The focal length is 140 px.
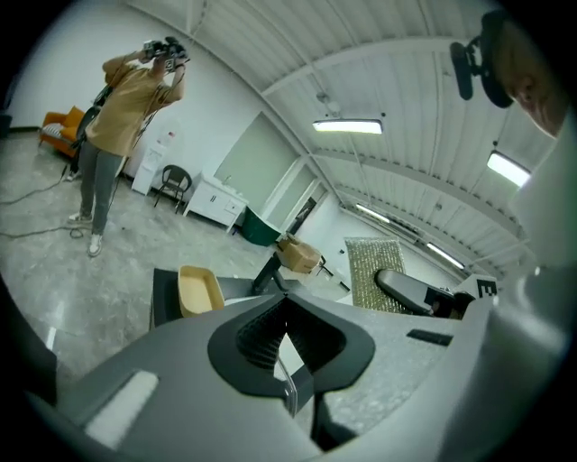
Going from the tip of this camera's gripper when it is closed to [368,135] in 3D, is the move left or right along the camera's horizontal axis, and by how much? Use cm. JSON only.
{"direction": "right", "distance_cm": 137.7}

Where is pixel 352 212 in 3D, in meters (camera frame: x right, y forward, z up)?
(2.536, 4.890, 0.562)

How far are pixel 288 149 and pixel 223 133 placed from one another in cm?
170.7

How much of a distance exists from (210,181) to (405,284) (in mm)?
2608

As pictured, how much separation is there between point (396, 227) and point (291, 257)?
138.82 inches

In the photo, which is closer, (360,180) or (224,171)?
(224,171)

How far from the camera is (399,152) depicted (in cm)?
163.5

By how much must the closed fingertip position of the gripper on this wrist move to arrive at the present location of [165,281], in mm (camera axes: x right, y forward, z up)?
(-352, 186, -104)

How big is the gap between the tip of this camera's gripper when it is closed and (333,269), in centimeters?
526.3

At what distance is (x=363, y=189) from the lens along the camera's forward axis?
3.57m

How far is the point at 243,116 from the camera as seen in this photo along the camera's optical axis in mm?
2230

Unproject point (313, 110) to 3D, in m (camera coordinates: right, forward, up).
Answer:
(0.509, 2.041, 2.172)

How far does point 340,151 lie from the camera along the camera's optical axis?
2785 millimetres

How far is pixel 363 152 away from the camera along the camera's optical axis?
2.31 meters

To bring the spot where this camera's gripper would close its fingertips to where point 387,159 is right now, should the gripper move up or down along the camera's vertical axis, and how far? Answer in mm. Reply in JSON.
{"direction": "up", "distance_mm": 1297}

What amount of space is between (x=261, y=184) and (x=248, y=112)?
1688 millimetres

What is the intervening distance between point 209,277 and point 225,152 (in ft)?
9.22

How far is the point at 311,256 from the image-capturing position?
3333mm

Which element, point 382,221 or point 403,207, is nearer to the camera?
point 403,207

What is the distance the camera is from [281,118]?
2657mm

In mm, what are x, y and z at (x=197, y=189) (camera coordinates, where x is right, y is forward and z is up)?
(-1508, 2047, 653)

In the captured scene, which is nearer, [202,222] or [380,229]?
[202,222]

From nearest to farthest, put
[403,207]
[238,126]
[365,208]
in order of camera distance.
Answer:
[238,126] → [403,207] → [365,208]

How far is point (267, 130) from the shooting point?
270.2 centimetres

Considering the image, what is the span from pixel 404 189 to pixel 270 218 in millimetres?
3481

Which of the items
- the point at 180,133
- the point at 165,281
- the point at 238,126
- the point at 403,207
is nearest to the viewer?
the point at 165,281

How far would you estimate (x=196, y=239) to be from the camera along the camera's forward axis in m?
1.84
